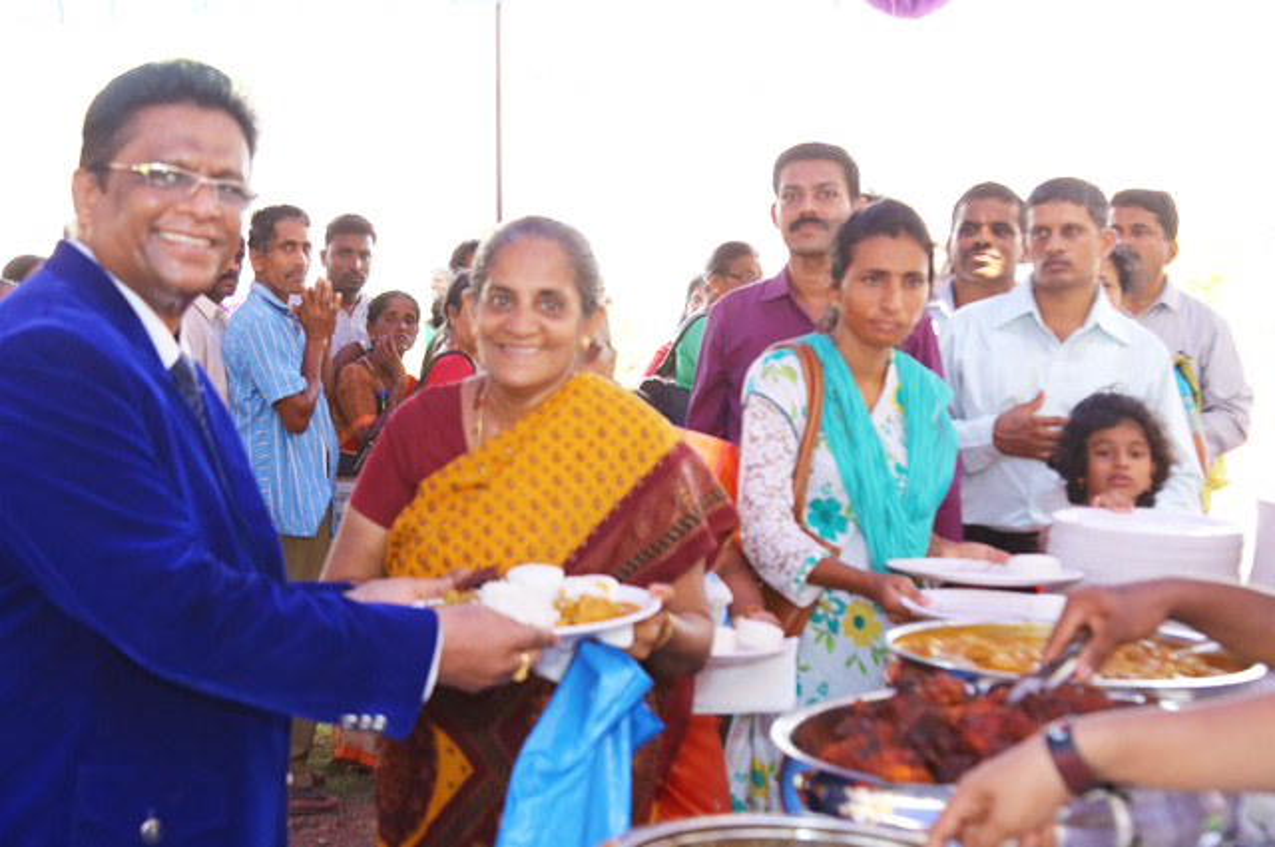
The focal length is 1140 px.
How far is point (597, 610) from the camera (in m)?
2.029
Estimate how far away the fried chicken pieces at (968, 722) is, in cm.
145.1
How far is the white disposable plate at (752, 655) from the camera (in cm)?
240.6
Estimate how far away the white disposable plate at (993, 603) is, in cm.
234.8
